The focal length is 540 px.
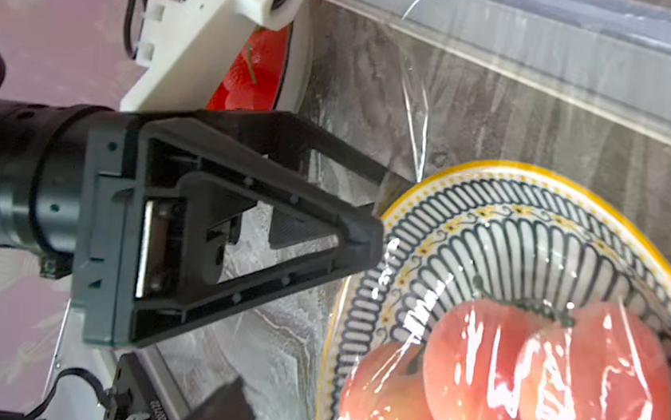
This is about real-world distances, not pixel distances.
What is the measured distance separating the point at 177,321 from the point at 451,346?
0.309 feet

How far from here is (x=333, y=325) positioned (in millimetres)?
310

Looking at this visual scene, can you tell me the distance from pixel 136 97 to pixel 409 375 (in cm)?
15.4

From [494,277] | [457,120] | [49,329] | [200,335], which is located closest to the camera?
[494,277]

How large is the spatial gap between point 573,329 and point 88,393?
567 millimetres

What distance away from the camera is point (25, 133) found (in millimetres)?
252

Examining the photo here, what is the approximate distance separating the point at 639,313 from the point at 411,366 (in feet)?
0.356

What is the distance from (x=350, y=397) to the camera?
0.858ft

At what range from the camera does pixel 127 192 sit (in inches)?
7.66

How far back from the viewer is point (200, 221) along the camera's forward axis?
20.4cm

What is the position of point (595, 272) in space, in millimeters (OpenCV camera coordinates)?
(98, 24, 192)

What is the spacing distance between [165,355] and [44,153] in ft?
1.095

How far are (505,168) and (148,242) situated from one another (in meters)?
0.125

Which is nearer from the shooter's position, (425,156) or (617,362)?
(617,362)

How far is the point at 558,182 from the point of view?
192mm

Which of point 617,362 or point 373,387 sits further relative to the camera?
point 373,387

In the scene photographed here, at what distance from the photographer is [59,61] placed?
681 millimetres

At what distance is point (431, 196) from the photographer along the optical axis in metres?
0.243

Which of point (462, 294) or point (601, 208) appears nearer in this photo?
point (601, 208)

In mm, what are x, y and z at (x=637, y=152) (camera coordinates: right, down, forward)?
(118, -19, 190)

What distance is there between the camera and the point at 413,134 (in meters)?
0.301

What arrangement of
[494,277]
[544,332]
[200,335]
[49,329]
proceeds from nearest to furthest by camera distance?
[544,332] → [494,277] → [200,335] → [49,329]

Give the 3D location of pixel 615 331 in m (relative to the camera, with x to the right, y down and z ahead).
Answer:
(0.092, 0.039, 0.169)
